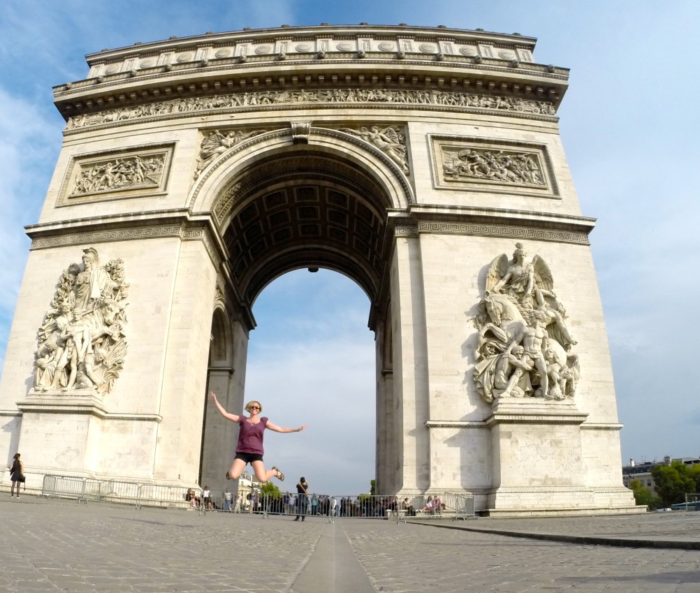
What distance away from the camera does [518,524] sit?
998 centimetres

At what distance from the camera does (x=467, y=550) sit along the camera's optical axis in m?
4.96

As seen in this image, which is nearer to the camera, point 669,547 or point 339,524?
point 669,547

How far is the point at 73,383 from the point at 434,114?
13.3m

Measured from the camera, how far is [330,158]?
1820cm

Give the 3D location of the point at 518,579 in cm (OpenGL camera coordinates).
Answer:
(89, -149, -293)

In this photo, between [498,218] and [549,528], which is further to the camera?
[498,218]

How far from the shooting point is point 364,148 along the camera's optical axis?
17554 mm

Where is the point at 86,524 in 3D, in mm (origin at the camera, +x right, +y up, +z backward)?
(-2814, -2438, -5940)

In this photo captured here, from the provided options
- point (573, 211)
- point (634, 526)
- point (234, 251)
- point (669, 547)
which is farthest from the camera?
point (234, 251)

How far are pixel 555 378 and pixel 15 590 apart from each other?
13.1 meters

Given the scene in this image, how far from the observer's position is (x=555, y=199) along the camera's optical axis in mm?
16825

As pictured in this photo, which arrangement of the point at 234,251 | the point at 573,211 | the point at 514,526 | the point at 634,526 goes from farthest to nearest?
the point at 234,251
the point at 573,211
the point at 514,526
the point at 634,526

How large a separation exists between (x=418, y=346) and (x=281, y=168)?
8.21 metres

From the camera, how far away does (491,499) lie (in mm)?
12768

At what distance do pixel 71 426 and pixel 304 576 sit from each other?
1284cm

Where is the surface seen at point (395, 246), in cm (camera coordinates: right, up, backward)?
(133, 149, -1642)

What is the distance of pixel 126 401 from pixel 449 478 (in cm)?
849

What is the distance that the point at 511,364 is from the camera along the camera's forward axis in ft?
45.1

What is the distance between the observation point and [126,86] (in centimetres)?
1895

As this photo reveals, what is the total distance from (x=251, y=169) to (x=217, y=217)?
1.94 m

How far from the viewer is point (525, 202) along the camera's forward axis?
656 inches

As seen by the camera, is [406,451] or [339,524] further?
[406,451]
